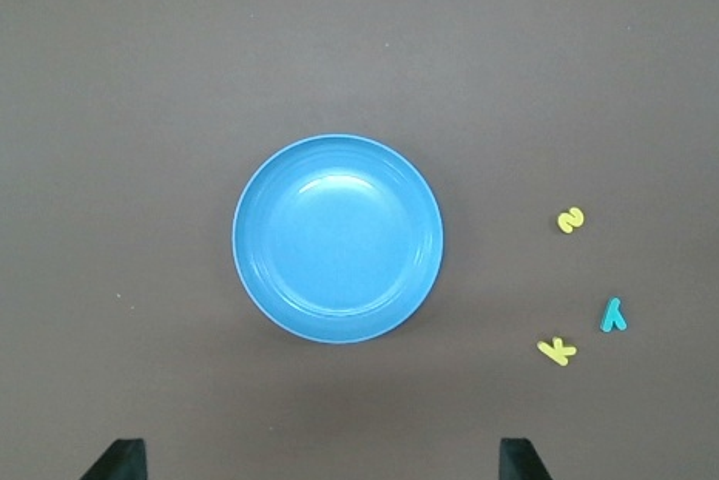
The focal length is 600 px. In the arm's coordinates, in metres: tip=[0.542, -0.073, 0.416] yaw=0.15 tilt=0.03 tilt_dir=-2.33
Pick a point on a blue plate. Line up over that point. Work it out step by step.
Blue plate: at (338, 230)
Where the gripper would land: (364, 243)
Error right in the picture ≈ -0.024 m
Error up in the picture ≈ 0.013 m
Picture right, in the arm's axes = (cos(yaw), sin(yaw)) = (cos(0.15), sin(0.15)) = (0.989, 0.149)
Picture up, in the arm's axes = (-sin(yaw), cos(yaw)) = (-0.149, 0.989)
Move = error right × picture right + error up × picture up = -0.024 × (0.989, 0.149) + 0.013 × (-0.149, 0.989) = (-0.026, 0.009) m
Target = tip + move = (0.542, -0.073) + (-0.026, 0.009) = (0.516, -0.064) m
Distance to move = √((-0.026)² + 0.009²) = 0.028 m
Already lined up (within 0.02 m)? 0.028 ≥ 0.02, so no
